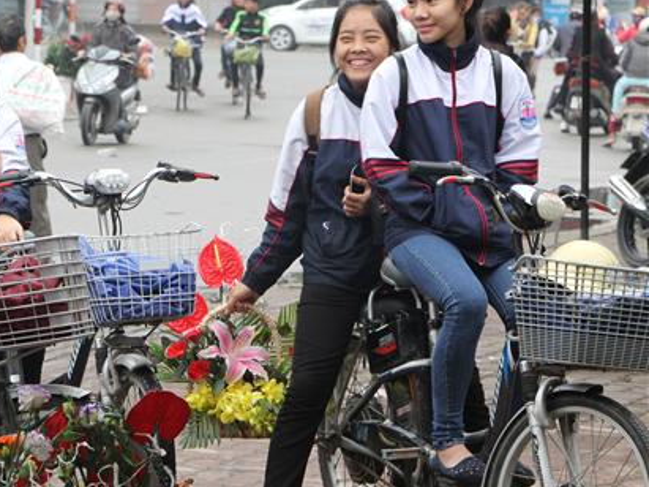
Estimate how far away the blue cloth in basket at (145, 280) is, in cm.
504.3
